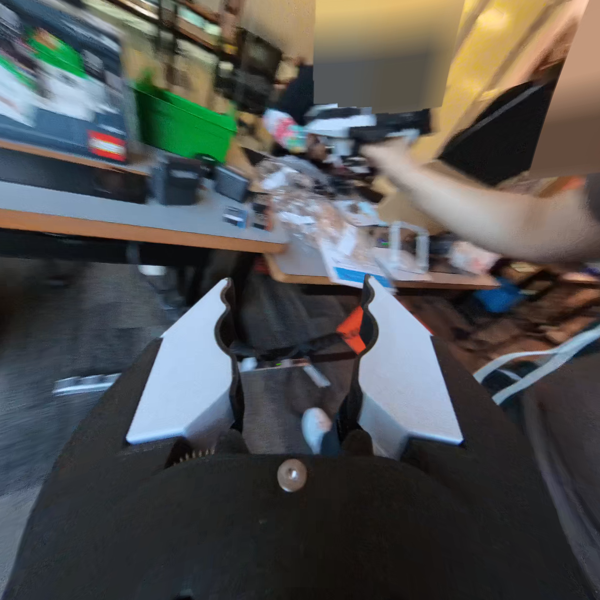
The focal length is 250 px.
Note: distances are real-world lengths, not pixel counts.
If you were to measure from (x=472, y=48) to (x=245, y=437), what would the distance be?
163.85 inches

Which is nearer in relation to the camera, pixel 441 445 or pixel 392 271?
pixel 441 445

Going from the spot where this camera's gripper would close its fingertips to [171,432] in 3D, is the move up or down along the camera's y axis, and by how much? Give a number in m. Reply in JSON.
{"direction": "down", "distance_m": 0.047}

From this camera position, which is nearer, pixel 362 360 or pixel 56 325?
pixel 362 360

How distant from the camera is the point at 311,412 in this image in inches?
42.36

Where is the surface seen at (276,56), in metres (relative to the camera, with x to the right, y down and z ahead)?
(-0.212, -2.158, 2.227)

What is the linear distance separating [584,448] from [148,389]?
1.037 feet

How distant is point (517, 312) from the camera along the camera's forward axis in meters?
2.901

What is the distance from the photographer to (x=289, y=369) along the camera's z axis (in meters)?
1.236

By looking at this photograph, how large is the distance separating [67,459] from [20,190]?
49.9 cm

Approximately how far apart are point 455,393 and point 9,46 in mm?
636

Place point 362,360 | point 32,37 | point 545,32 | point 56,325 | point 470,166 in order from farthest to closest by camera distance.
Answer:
point 545,32, point 56,325, point 470,166, point 32,37, point 362,360

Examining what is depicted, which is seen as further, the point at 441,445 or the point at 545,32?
the point at 545,32

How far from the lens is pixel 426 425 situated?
62mm

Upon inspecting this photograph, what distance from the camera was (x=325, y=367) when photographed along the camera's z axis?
4.369 feet

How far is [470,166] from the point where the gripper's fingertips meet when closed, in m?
0.818

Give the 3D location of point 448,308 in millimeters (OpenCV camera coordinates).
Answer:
(1395, 83, 2358)

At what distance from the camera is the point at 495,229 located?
380mm

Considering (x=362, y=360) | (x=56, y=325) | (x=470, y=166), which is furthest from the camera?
(x=56, y=325)

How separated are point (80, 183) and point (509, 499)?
0.593 meters

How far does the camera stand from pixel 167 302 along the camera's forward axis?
1157 mm

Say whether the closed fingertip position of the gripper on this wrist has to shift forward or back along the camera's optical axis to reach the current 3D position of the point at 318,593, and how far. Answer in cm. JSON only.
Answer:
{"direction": "back", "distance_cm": 11.6}

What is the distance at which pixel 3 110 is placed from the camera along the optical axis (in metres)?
0.382

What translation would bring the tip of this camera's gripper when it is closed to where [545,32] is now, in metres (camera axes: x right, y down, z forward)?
(2.566, -2.784, 2.482)

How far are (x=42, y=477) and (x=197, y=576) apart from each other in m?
1.042

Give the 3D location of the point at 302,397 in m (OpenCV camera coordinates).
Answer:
(0.009, 0.450, 1.166)

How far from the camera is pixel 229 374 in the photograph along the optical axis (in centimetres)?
7.6
